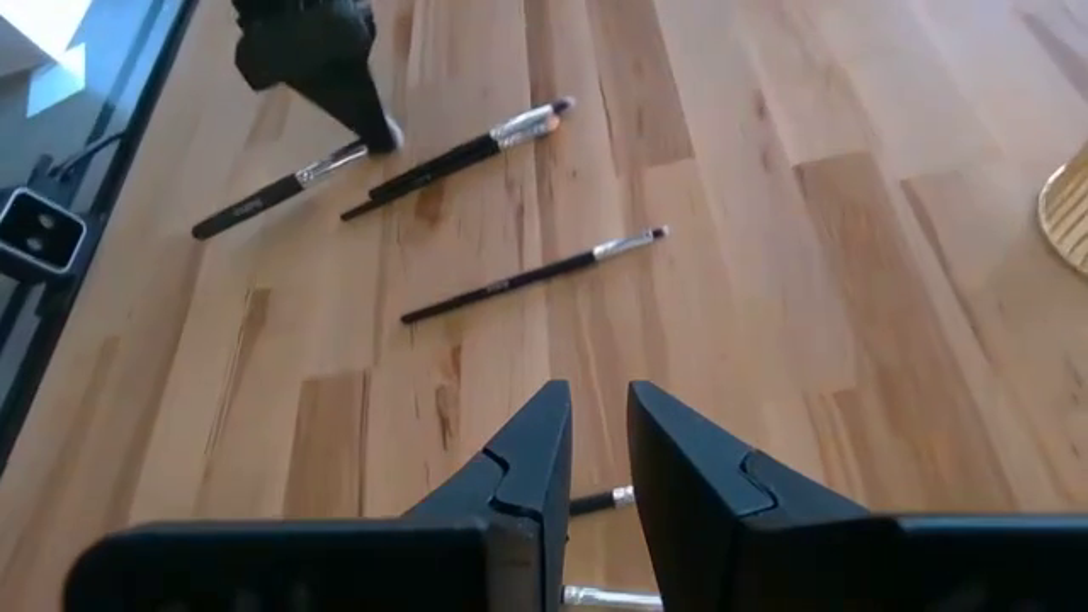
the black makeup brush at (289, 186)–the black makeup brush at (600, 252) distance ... 8.1 in
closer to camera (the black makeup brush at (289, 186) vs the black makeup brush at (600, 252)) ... the black makeup brush at (600, 252)
